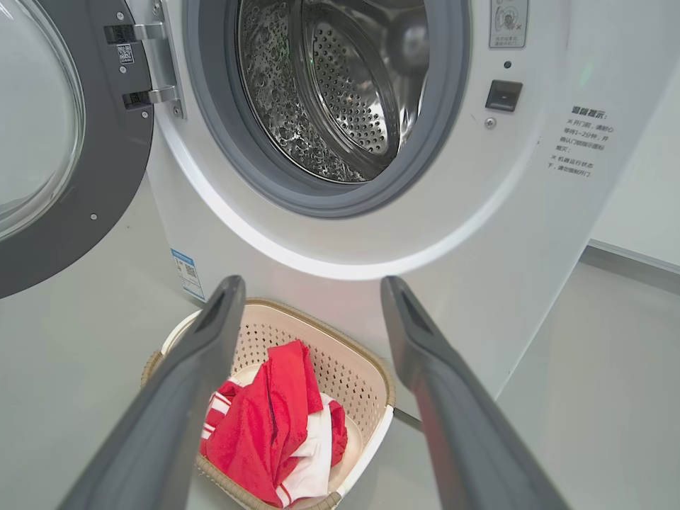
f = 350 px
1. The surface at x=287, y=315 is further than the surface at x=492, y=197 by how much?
197 mm
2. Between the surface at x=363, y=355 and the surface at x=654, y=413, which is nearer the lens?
The surface at x=363, y=355
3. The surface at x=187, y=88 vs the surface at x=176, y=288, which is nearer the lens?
The surface at x=187, y=88
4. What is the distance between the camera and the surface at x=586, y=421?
557 mm
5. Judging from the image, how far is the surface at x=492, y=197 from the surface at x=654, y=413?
544 mm
